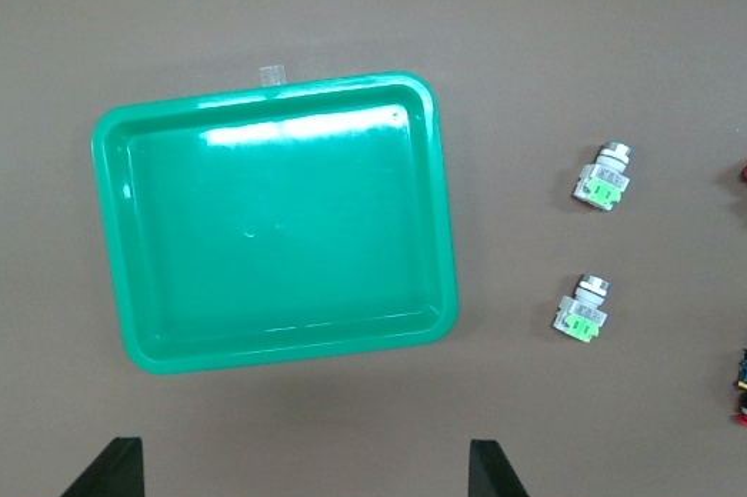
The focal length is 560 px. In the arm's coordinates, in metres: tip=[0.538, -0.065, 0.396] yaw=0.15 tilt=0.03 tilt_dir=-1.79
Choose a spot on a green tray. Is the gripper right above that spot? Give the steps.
Green tray: at (274, 237)
Going straight down, the gripper lands at: (338, 257)
Offset right in the picture ≈ -0.064 m
Offset up in the picture ≈ 0.021 m
Picture right, in the arm's axes = (cos(yaw), sin(yaw)) = (cos(0.15), sin(0.15)) = (0.989, 0.149)
Picture up, in the arm's axes = (-sin(yaw), cos(yaw)) = (-0.149, 0.989)
Move = offset right · picture right + offset up · picture up = -0.064 · (0.989, 0.149) + 0.021 · (-0.149, 0.989) = (-0.066, 0.011) m
New position = tip + move = (0.538, -0.065) + (-0.066, 0.011) = (0.472, -0.054) m
Distance to move = √((-0.066)² + 0.011²) = 0.067 m
Lined up (within 0.02 m)? 0.067 ≥ 0.02, so no
